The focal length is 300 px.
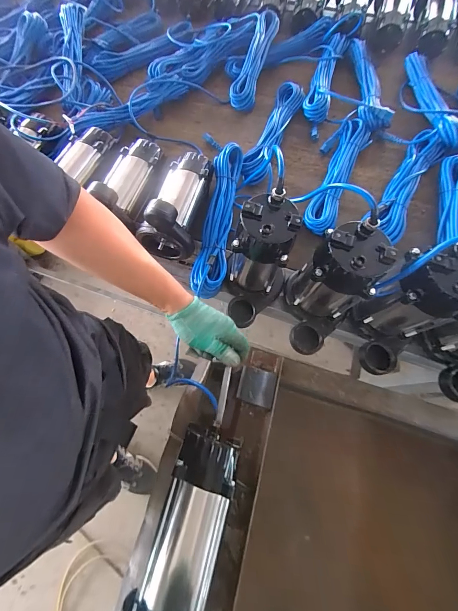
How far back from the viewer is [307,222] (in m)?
0.647

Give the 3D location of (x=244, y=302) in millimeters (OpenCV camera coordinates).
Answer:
(27, -13, 609)

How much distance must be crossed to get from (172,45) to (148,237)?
0.666 metres

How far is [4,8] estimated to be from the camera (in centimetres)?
85.3

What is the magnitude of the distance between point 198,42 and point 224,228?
25.10 inches

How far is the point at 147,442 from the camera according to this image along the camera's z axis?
49.95 inches

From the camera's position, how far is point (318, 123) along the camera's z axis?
0.761 m

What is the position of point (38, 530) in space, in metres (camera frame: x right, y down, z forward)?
(-0.182, 0.207, 0.314)

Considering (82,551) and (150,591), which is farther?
(82,551)

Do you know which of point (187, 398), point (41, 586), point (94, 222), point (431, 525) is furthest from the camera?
point (41, 586)

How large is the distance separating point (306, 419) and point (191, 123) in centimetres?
82.7

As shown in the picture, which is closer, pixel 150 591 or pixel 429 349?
pixel 150 591

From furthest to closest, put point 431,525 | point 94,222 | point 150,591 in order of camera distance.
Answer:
point 431,525
point 150,591
point 94,222

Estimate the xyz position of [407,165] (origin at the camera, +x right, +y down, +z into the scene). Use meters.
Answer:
(0.426, -0.341, 0.712)

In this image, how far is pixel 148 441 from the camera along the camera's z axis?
1.269 meters

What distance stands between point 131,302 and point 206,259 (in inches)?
30.30

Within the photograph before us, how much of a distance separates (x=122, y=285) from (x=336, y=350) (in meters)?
1.114

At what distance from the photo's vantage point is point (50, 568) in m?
1.187

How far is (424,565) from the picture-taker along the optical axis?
0.648 m

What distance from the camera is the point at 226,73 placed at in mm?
778

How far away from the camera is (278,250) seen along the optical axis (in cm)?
43.5

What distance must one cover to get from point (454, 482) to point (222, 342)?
53.2cm

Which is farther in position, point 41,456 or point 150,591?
point 150,591
